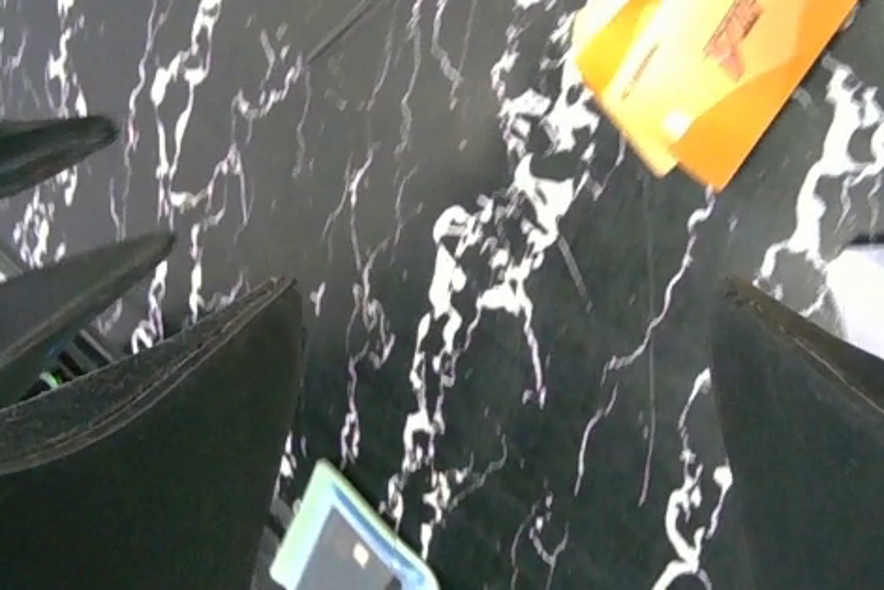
In a selfie-style mirrored version of this photo, is the orange card at pixel [721, 27] on the right side? Answer: no
Which side of the gripper, from the camera's view, would a correct description put the orange card at pixel [721, 27] on, right or left? Answer: right
